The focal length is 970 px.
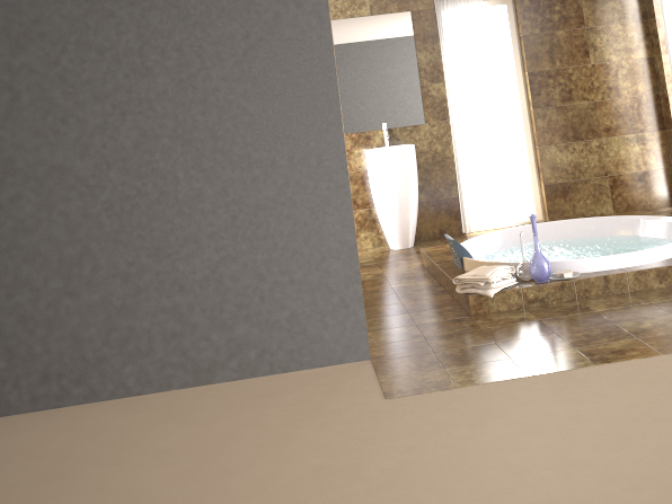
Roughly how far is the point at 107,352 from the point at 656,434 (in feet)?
9.29

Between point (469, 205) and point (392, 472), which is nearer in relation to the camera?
point (392, 472)

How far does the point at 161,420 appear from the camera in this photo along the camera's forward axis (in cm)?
502

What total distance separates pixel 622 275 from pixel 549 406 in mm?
2044

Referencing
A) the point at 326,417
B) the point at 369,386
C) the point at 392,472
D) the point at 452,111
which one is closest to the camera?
the point at 392,472

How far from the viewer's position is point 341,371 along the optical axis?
541 centimetres

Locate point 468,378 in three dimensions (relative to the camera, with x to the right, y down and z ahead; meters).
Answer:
(0.63, 0.57, 4.97)

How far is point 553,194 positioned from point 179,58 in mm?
5061

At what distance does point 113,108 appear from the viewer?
208 inches

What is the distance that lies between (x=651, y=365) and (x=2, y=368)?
3.23 meters

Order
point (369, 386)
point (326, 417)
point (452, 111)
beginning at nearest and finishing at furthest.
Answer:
point (326, 417), point (369, 386), point (452, 111)

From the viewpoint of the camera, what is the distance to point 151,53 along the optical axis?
5.25 meters

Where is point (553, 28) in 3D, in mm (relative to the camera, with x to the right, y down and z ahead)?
(2093, -2085, 9160)

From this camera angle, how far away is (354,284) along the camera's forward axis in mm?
5485

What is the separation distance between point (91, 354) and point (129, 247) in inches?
22.2

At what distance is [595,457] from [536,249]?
253cm

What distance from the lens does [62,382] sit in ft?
17.9

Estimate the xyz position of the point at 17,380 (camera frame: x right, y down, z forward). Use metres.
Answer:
(-1.63, 0.62, 5.45)

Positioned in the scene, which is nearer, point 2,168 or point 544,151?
point 2,168

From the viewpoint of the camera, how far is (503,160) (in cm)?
930

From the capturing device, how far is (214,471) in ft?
13.9

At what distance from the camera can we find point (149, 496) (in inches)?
161

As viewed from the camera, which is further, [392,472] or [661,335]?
[661,335]
